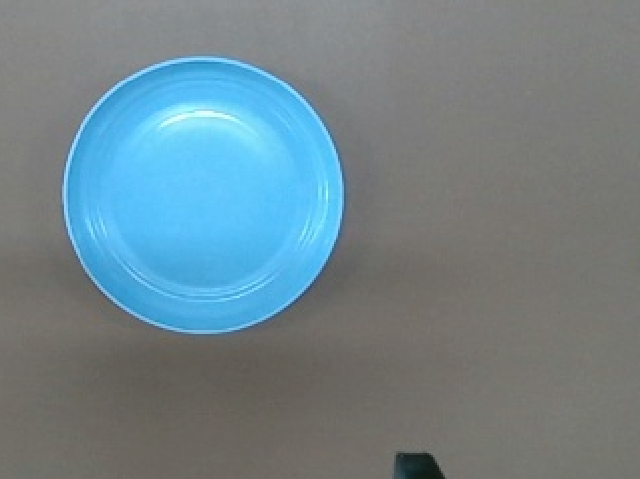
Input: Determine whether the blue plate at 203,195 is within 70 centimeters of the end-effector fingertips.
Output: yes
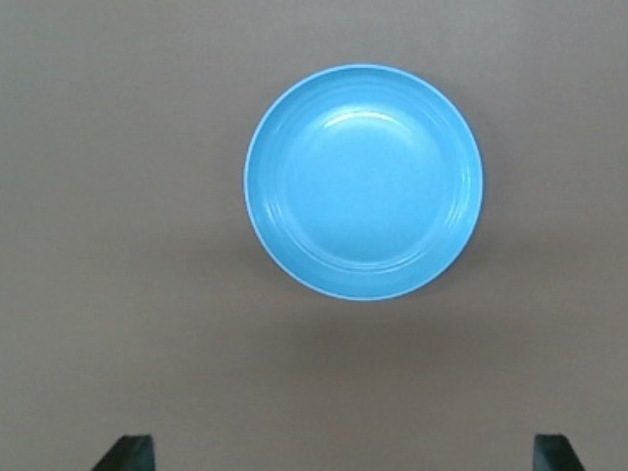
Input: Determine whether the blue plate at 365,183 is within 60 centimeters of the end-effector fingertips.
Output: yes
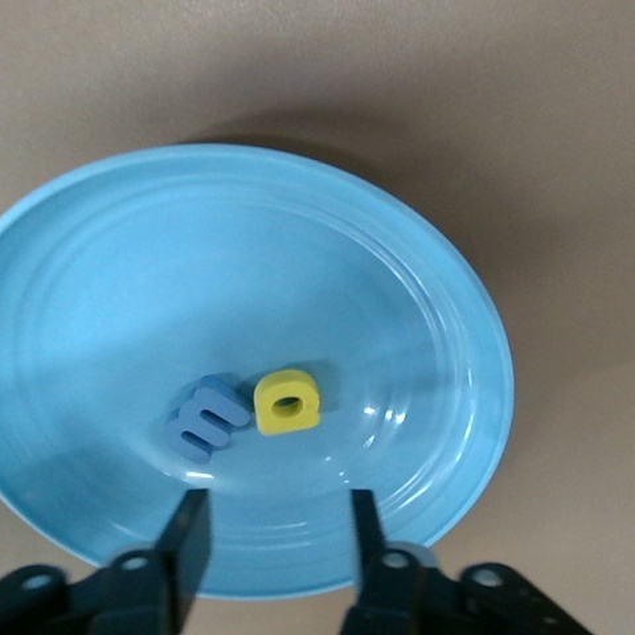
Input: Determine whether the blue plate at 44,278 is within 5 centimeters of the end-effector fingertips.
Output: no
